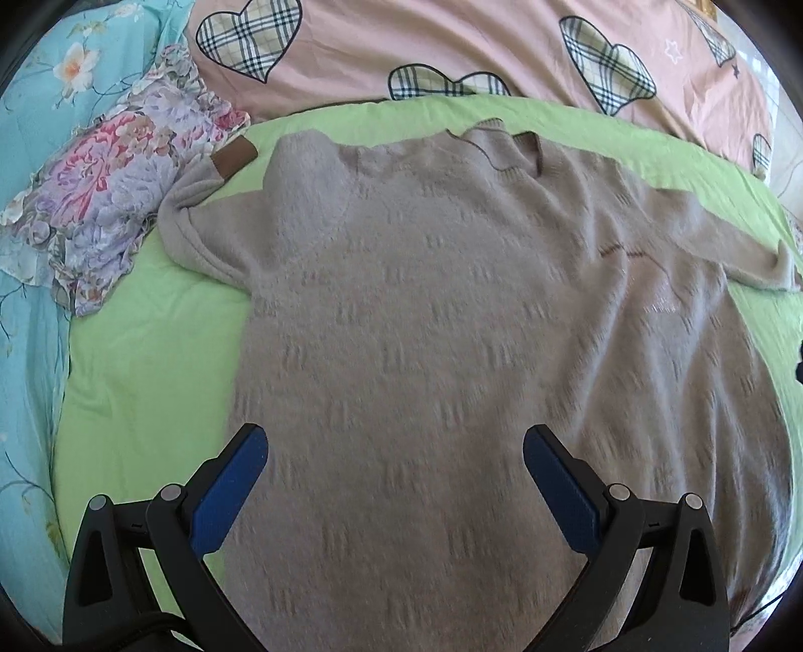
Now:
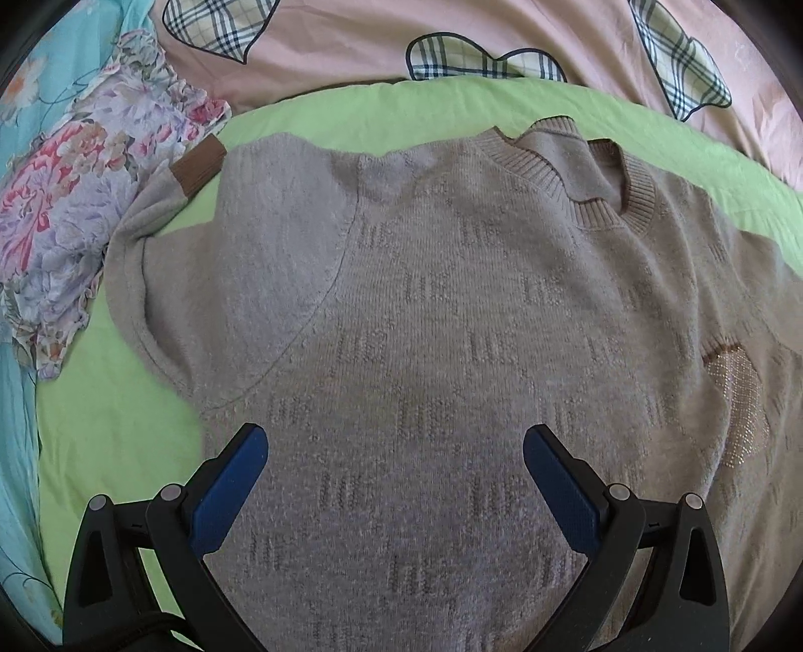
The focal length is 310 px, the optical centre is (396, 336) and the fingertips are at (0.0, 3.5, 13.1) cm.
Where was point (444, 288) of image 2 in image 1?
[411, 217]
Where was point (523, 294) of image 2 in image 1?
[460, 217]
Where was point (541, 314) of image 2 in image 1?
[472, 226]
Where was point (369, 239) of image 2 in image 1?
[364, 194]
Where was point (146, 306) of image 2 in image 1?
[201, 239]
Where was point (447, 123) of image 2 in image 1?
[415, 128]
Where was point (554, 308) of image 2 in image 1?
[481, 224]
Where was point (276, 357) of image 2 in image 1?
[307, 252]
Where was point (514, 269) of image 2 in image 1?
[454, 205]
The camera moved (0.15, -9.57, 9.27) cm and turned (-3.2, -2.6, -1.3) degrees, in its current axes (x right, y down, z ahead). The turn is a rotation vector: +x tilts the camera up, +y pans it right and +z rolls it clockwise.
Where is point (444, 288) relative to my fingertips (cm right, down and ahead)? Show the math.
In image 1: (411, 217)
Lens distortion: too large to triangulate
Depth by eye ≈ 15.3 cm
Right of the camera = (x - centre x) · depth / focal length = (444 - 396) · 15.3 / 310 = 2.4 cm
Down from the camera = (y - centre y) · depth / focal length = (288 - 336) · 15.3 / 310 = -2.4 cm
From the fingertips = (right, down, depth) - fingertips = (2.4, -2.4, 15.3) - (0.0, 3.5, 13.1) = (2.4, -5.9, 2.2) cm
Is that point where the fingertips would close? no
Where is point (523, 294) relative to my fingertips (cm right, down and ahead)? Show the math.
In image 1: (460, 217)
Lens distortion: too large to triangulate
Depth by eye ≈ 14.8 cm
Right of the camera ≈ 6.5 cm
Down from the camera ≈ -2.2 cm
From the fingertips = (right, down, depth) - fingertips = (6.5, -2.2, 14.8) - (0.0, 3.5, 13.1) = (6.5, -5.7, 1.7) cm
Is that point where the fingertips would close? no
